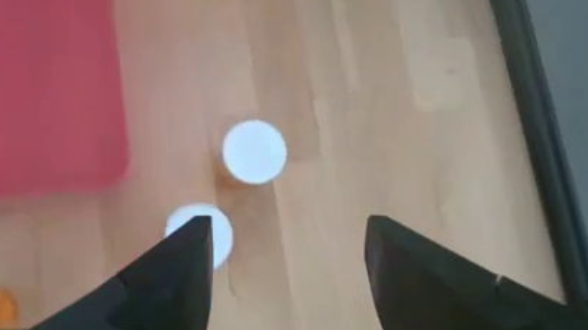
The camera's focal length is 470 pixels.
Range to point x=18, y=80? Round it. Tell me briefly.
35 cm, roughly.
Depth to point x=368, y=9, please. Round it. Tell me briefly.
Its depth is about 44 cm.
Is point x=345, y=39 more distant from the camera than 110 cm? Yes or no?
no
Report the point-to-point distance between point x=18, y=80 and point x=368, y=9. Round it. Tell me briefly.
The distance is about 31 cm.
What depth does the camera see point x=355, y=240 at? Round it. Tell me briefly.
40 cm.
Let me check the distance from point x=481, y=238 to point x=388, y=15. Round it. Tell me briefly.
About 22 cm, straight-line.
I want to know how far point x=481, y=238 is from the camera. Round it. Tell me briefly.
Roughly 43 cm from the viewpoint.
